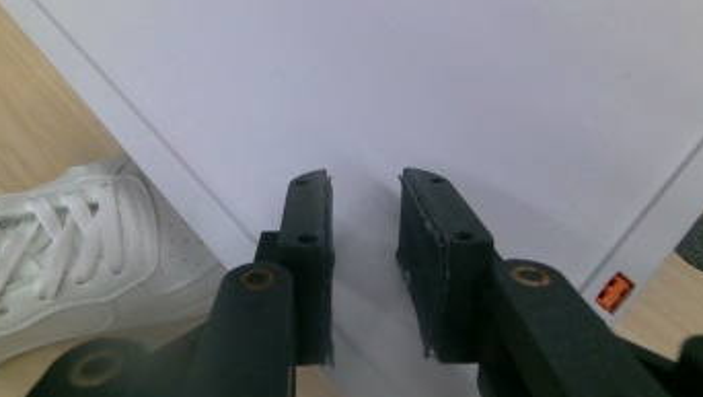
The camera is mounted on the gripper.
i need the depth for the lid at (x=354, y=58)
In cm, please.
12.4 cm
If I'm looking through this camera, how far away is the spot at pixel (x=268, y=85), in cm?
12.1 cm
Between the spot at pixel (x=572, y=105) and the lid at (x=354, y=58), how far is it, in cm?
5.7 cm
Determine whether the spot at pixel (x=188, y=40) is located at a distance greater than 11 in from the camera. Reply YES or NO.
NO
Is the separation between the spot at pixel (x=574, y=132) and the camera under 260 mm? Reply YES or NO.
YES
